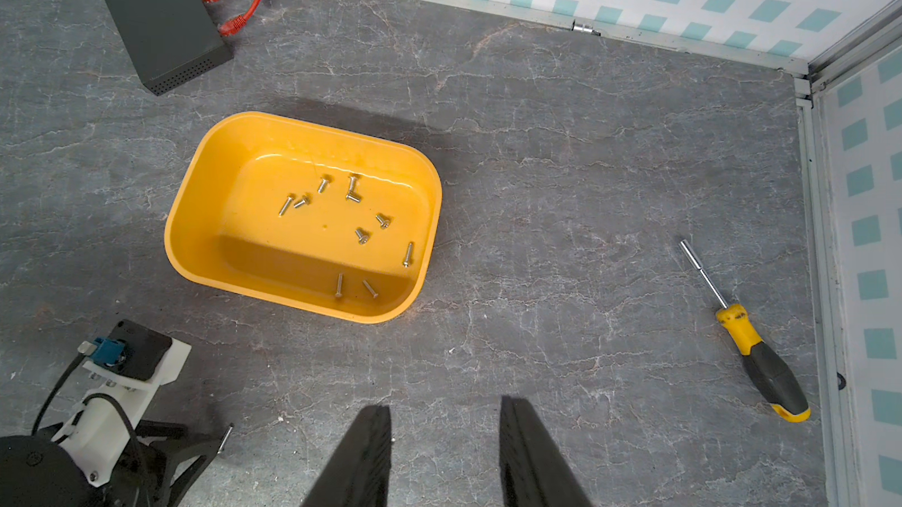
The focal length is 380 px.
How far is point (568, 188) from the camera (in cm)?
44.1
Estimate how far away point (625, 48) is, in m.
0.499
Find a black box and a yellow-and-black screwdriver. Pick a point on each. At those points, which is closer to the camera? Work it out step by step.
Black box: at (174, 42), depth ≈ 44.9 cm
Yellow-and-black screwdriver: at (766, 368), depth ≈ 36.7 cm
Compare the depths: 36.7 < 44.9
Closer to the camera: yellow-and-black screwdriver
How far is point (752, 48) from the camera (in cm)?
52.8
